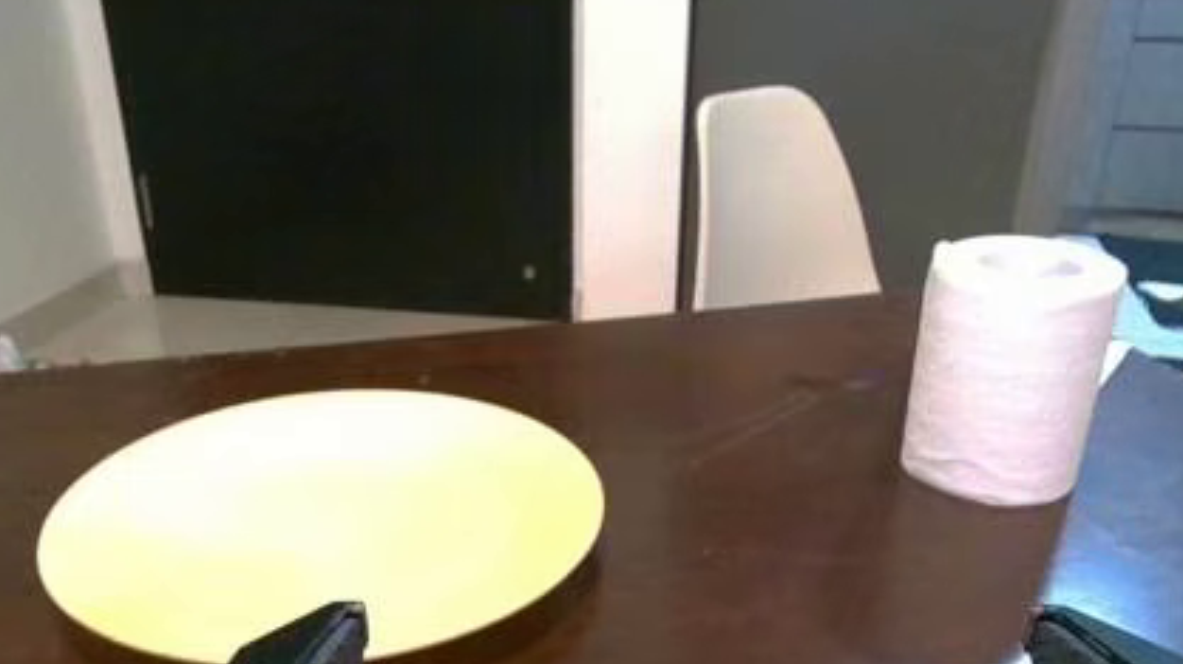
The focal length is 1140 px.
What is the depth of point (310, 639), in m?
0.093
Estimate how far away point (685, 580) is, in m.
0.430
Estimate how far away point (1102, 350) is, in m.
0.453
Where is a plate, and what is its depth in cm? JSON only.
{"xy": [432, 506], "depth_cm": 47.8}
